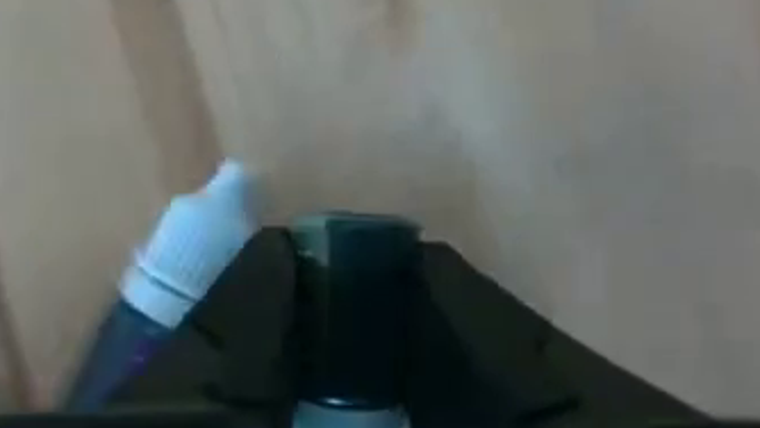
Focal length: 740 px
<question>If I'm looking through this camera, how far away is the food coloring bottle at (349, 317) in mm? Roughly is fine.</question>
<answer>94 millimeters</answer>
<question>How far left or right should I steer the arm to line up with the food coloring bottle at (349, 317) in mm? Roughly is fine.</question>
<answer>left 2 millimeters</answer>
